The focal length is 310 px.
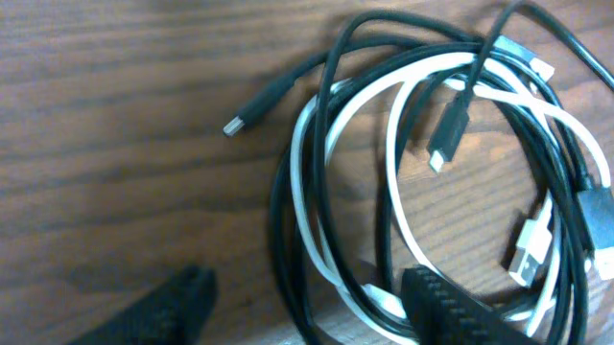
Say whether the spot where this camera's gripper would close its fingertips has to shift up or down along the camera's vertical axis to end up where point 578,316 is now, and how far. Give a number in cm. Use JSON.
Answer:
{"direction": "down", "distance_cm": 2.7}

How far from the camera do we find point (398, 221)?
12.2cm

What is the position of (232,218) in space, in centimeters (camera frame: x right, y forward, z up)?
(-2.7, 10.9, -1.6)

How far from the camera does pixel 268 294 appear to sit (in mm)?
108

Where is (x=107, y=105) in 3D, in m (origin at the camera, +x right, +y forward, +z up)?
(-0.068, 0.104, 0.023)

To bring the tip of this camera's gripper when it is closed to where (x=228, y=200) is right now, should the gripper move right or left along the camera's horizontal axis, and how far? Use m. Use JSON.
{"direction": "left", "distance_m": 0.027}

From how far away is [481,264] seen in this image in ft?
0.433

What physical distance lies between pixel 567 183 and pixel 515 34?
0.257 ft

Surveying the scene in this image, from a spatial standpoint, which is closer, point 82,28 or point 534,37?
point 82,28

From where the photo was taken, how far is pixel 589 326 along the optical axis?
0.142m

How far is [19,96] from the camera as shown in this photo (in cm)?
9.8

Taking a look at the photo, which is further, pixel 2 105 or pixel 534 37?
pixel 534 37

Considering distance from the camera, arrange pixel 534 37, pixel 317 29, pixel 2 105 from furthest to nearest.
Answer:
pixel 534 37
pixel 317 29
pixel 2 105

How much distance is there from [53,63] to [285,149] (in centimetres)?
8.2

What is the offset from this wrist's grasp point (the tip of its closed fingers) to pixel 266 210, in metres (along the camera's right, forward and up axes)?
(-0.015, 0.017, 0.020)

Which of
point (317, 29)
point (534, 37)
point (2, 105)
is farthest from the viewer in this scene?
point (534, 37)

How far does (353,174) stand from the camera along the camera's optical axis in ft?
0.404

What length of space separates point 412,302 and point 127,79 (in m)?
0.120

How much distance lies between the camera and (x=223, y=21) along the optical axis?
0.390 feet

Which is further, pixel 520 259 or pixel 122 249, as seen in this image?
pixel 520 259

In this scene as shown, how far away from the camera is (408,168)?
130mm

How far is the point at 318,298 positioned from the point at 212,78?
0.089 m

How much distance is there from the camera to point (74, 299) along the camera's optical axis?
0.308 ft

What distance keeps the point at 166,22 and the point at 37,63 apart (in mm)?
43

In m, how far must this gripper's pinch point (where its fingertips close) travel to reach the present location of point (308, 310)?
0.021

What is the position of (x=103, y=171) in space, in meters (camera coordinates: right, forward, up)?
(-0.067, 0.101, 0.001)

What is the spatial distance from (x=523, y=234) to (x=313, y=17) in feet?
0.433
